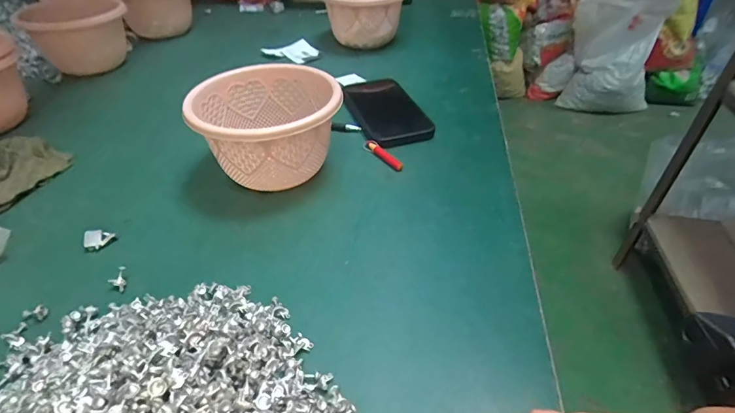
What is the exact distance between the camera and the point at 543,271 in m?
1.252

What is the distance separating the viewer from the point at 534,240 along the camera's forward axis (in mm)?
1332

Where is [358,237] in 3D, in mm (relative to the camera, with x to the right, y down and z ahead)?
(-9, 28, 377)

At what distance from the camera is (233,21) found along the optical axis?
835 mm

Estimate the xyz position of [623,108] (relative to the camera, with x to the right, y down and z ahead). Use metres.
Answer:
(1.320, -0.504, 2.159)

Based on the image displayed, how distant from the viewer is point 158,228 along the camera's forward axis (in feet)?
1.278

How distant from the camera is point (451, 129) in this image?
20.46 inches

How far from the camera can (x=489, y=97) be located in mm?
560

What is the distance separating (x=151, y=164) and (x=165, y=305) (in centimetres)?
22.4

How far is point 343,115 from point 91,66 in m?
0.412

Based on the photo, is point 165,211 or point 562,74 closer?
point 165,211

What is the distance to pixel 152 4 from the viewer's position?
72.2cm

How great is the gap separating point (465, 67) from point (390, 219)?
0.348m

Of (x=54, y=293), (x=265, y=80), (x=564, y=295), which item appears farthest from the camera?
(x=564, y=295)

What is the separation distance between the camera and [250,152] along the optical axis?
37.7 centimetres

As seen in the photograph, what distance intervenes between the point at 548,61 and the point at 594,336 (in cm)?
164.3

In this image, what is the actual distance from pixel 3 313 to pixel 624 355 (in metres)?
1.214

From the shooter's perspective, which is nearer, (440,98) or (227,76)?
(227,76)

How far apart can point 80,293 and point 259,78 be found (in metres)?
0.269

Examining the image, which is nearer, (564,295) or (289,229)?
(289,229)

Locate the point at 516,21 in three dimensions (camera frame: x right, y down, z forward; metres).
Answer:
(0.727, -0.898, 2.036)

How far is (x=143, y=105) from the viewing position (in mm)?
581

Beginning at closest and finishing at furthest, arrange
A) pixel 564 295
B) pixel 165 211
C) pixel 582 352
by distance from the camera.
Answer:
1. pixel 165 211
2. pixel 582 352
3. pixel 564 295
